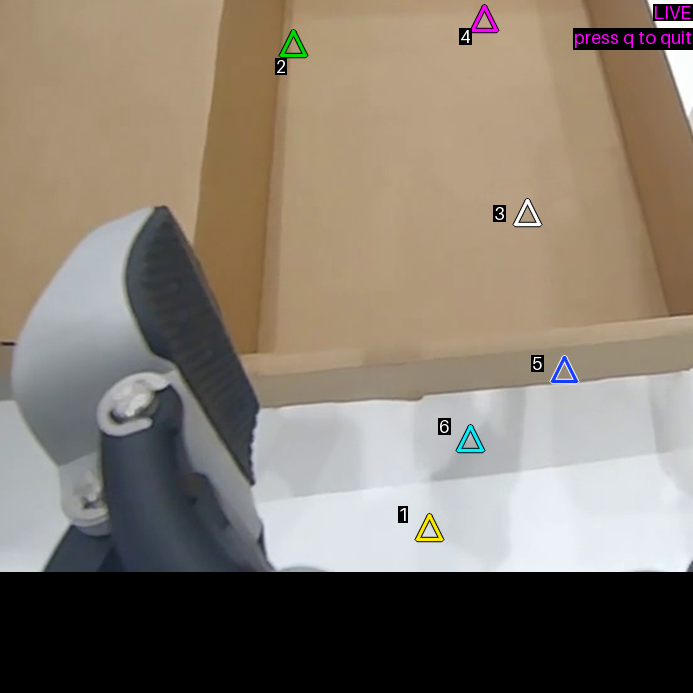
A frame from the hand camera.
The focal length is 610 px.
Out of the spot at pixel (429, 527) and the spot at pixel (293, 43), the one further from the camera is the spot at pixel (293, 43).
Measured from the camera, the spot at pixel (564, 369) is 0.237 meters away.
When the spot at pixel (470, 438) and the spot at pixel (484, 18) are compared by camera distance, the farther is the spot at pixel (484, 18).
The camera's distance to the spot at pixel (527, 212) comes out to 0.301 meters.
